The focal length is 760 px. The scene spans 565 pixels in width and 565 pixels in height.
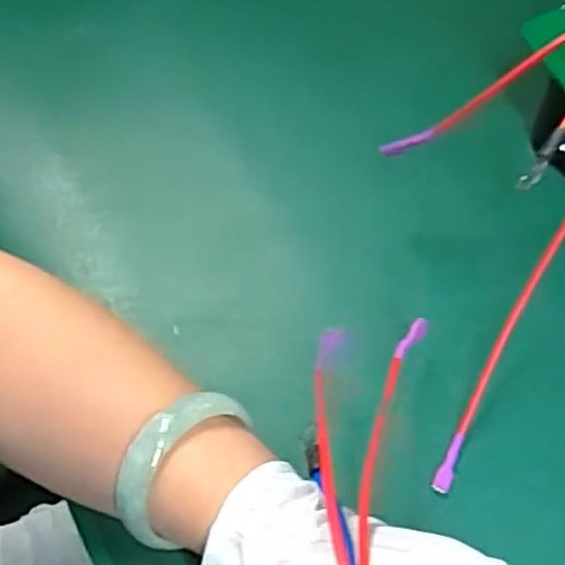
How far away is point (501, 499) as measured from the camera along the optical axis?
1.130 ft

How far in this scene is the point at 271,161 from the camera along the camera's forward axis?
0.470 meters

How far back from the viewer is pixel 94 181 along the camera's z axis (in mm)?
487

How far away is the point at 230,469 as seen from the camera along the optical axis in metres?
0.300

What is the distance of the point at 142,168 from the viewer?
49.0cm

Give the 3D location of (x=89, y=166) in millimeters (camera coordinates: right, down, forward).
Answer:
(-116, -67, 494)

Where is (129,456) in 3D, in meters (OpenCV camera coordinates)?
(-0.059, 0.069, 0.296)

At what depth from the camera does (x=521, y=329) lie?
37.5 centimetres

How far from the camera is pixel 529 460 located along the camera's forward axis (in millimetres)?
354

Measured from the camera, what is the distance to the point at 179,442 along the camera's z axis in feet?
0.974

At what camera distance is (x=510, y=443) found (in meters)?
0.355
